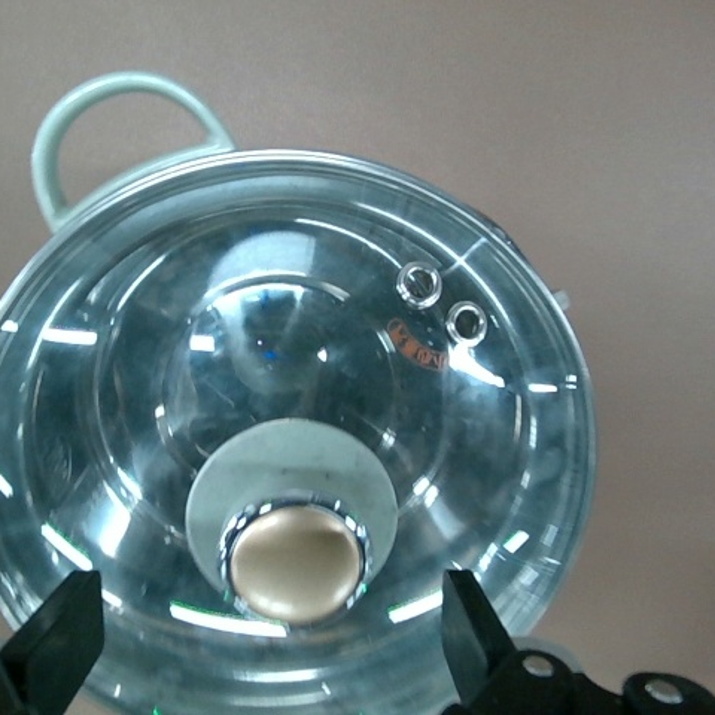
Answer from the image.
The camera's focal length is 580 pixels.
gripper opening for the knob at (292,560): 6.3 cm
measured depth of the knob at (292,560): 16.6 cm
